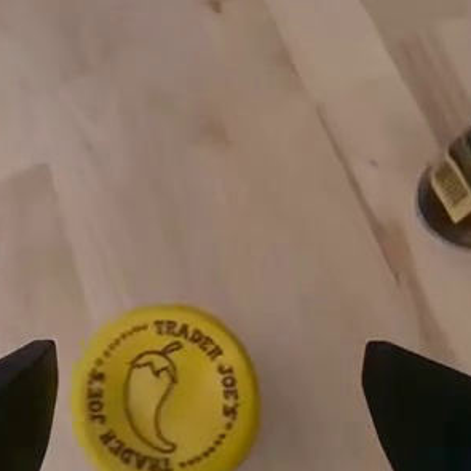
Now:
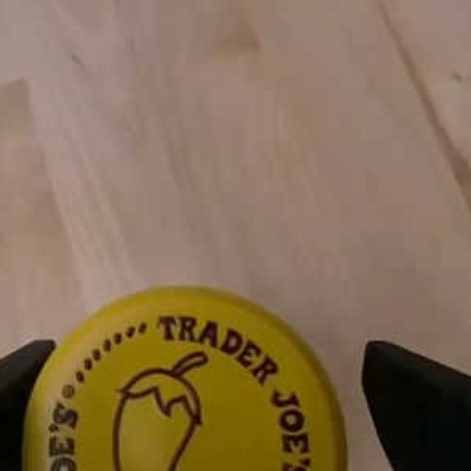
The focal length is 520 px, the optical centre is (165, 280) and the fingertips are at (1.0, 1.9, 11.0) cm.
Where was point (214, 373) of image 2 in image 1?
[185, 354]
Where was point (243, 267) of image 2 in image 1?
[213, 299]
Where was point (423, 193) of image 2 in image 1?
[351, 248]
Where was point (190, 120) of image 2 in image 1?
[177, 194]
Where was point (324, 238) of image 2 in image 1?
[276, 279]
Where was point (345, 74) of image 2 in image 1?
[293, 160]
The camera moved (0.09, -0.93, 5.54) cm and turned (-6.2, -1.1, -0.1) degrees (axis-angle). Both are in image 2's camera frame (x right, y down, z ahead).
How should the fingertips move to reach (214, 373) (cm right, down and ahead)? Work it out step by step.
Same point in image 1: (185, 354)
Lens distortion: small
Corrected for the turn = (185, 354) rotated by (6.2, 1.1, 0.1) degrees = (195, 297)
Shift in y = 297 - 373 = -76 px
Pixels from centre = 297 - 280 = 17 px
Depth = (focal length × move down - pixels from centre × move ahead) / shift = (520 × (-0.93) - 17 × 5.54) / (-76) = (-483.6 - 94.18) / (-76) = -577.78 / (-76) = 7.6 cm
Right of the camera = (x - centre x) × depth / focal length = (214 - 165) × 7.6 / 520 = 0.7 cm
Down from the camera = (y - centre y) × depth / focal length = (373 - 280) × 7.6 / 520 = 1.4 cm
From the fingertips = (right, down, depth) - fingertips = (0.7, 1.4, 7.6) - (1.0, 1.9, 11.0) = (-0.3, -0.5, -3.4) cm
If I closed now, would that point be between the fingertips? maybe
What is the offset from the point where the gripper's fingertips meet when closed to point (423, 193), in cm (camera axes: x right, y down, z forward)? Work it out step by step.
Same point in image 1: (351, 248)
Lens distortion: small
Corrected for the turn = (351, 248) rotated by (6.2, 1.1, 0.1) degrees = (365, 191)
Shift in x = 365 - 423 = -58 px
Pixels from centre = 365 - 165 = 200 px
Depth = (focal length × move right - pixels from centre × move ahead) / shift = (520 × 0.09 - 200 × 5.54) / (-58) = (46.8 - 1108) / (-58) = -1061.2 / (-58) = 18.3 cm
Right of the camera = (x - centre x) × depth / focal length = (423 - 165) × 18.3 / 520 = 9.1 cm
Down from the camera = (y - centre y) × depth / focal length = (193 - 280) × 18.3 / 520 = -3.1 cm
From the fingertips = (right, down, depth) - fingertips = (9.1, -3.1, 18.3) - (1.0, 1.9, 11.0) = (8.1, -5.0, 7.3) cm
If I closed now, would that point be between the fingertips? no
